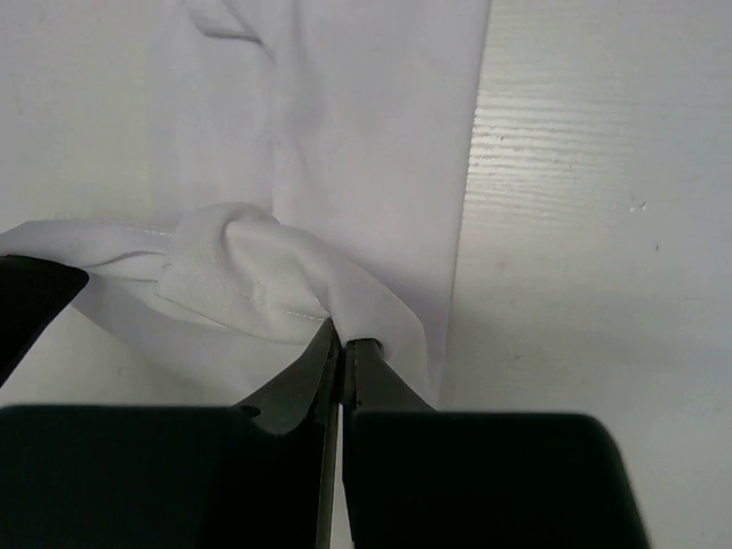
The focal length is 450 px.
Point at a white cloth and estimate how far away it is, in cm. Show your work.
Location: (318, 111)
Endpoints: (156, 188), (462, 195)
Apparent size = sqrt((462 - 156)^2 + (195 - 188)^2) = 306 px
True size ≈ 19.0 cm
Depth = focal length * true size / apparent size = 450 * 19.0 / 306 = 27.9 cm
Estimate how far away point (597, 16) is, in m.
0.219
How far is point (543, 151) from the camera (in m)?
0.232
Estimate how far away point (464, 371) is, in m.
0.255
